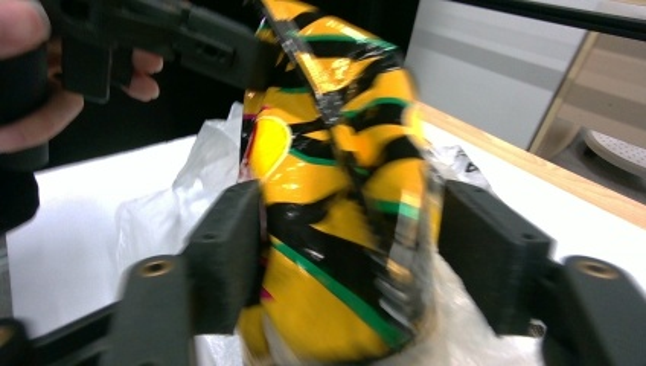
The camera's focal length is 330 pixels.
[request] the depth at the spot at (529, 321) (inches)?
[reply] approximately 2.9 in
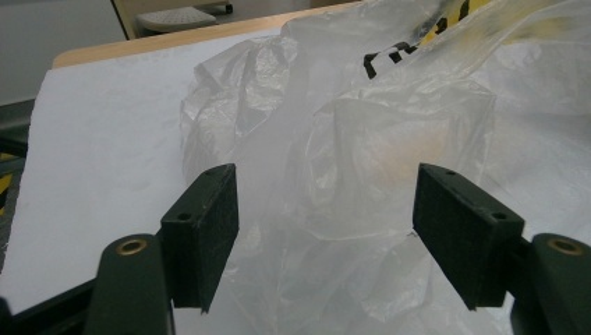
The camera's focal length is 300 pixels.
[request] the depth at the spot at (91, 218) (inches)?
[reply] approximately 7.8 in
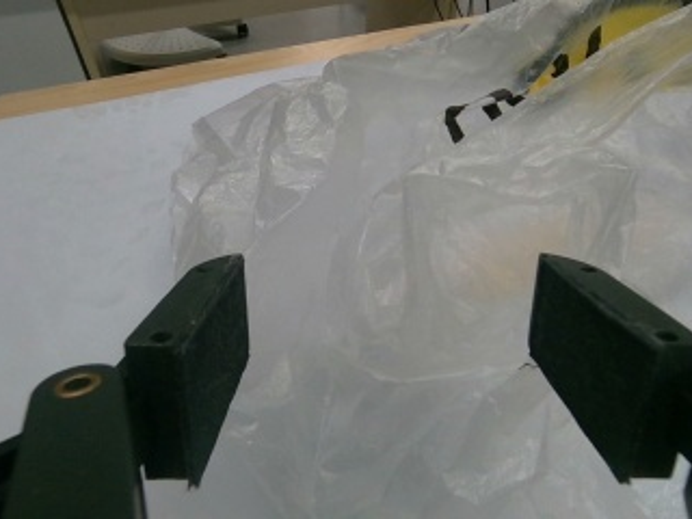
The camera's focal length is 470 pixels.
[request] the depth at the spot at (42, 24) (inches)?
[reply] approximately 44.2 in
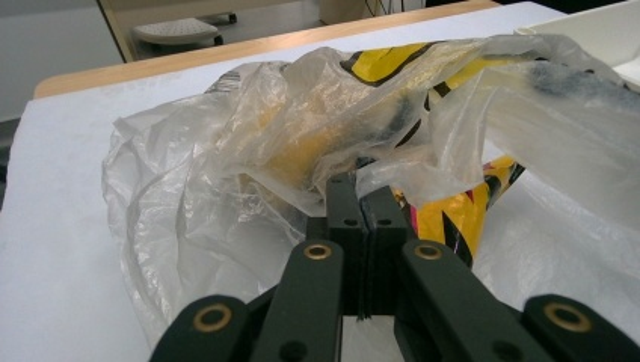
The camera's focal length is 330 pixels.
[request] the depth at the spot at (566, 225) (inches)?
[reply] approximately 9.3 in
